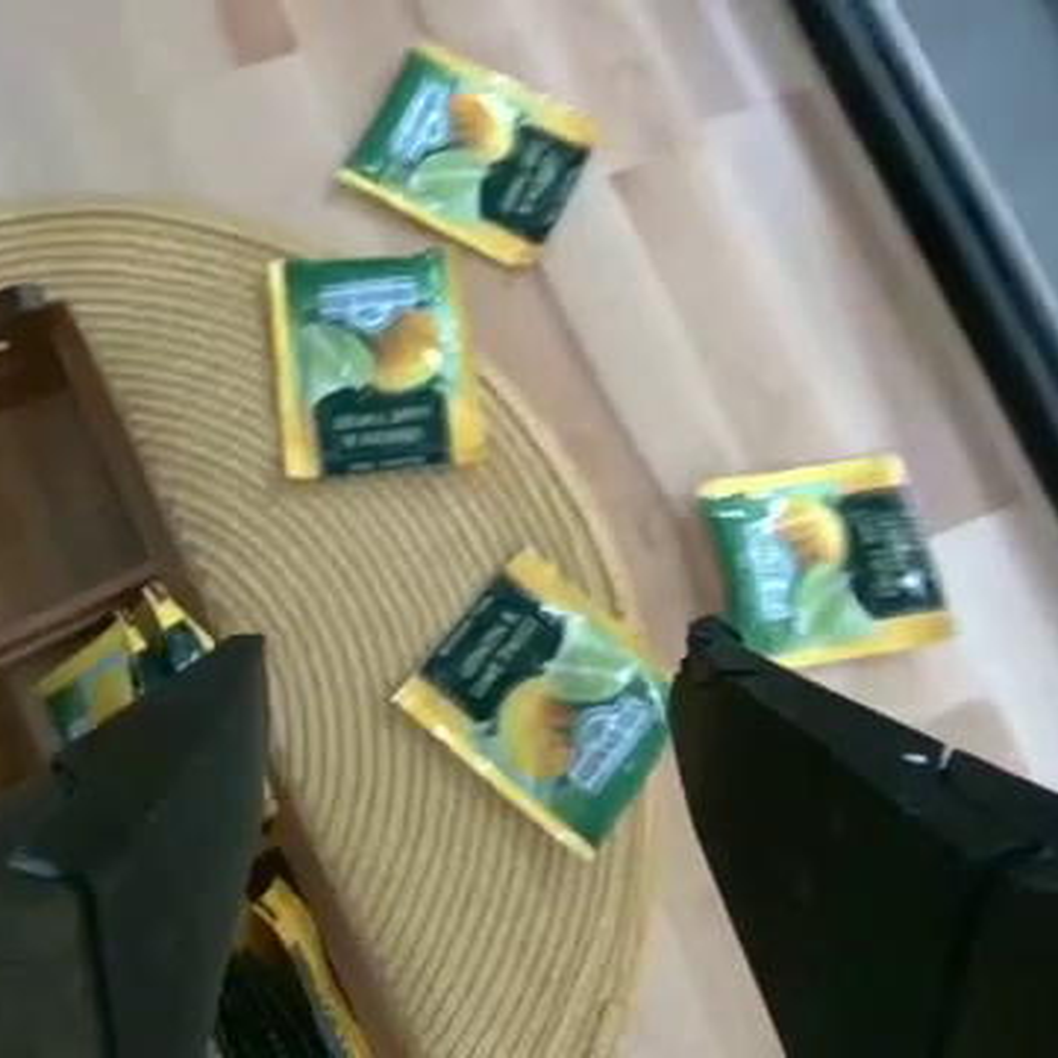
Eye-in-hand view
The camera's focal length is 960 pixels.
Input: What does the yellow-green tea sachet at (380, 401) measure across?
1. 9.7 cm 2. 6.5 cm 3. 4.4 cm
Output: 2.
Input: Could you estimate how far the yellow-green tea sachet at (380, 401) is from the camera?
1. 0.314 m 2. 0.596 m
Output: 1.
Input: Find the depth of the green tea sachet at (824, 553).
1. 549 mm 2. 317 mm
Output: 2.
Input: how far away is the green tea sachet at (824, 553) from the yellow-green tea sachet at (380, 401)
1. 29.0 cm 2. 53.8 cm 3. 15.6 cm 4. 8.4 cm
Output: 3.
